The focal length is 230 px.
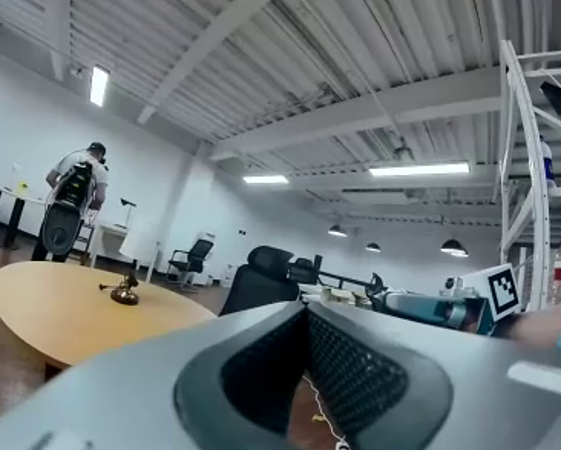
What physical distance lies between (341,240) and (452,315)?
5376 millimetres

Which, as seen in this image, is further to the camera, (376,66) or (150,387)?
(376,66)

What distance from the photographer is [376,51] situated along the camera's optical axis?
1894 mm

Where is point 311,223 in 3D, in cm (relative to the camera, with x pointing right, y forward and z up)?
(78.5, 576.0, 3.2)

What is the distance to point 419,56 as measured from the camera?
5.833 feet

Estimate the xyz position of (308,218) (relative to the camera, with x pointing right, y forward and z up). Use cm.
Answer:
(70.2, 570.8, 14.7)

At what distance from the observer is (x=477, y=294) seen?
0.25 m

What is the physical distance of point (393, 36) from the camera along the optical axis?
5.459 feet

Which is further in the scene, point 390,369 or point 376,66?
point 376,66

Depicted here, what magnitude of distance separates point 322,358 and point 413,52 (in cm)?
281.5

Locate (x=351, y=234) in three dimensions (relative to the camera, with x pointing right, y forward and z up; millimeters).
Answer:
(1711, 5432, -244)

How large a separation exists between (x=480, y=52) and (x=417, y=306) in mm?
2851

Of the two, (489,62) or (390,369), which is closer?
(390,369)

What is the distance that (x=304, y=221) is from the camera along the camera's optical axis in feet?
18.95

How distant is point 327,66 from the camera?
226.4 cm

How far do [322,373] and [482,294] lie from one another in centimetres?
28.9

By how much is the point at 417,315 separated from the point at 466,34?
2708 mm

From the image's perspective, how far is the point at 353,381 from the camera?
7.8cm

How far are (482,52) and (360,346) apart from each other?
298.8 cm

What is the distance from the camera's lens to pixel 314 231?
5.62 meters

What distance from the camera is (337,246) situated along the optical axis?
545.8cm
